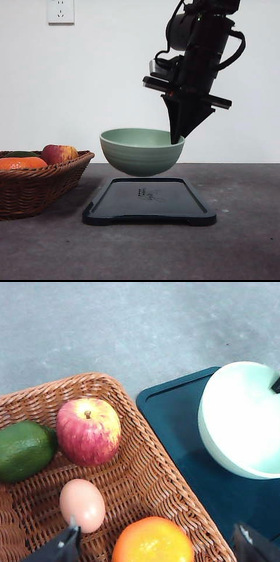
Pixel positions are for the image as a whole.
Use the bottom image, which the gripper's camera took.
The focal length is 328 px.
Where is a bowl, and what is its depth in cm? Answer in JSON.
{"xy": [256, 423], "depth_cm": 43.7}
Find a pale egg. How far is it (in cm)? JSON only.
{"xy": [82, 505], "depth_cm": 32.7}
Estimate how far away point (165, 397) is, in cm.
47.9
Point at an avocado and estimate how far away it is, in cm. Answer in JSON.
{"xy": [16, 450], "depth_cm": 33.5}
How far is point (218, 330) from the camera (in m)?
0.578
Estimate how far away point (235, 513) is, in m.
0.400
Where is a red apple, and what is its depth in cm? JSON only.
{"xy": [88, 431], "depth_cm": 33.9}
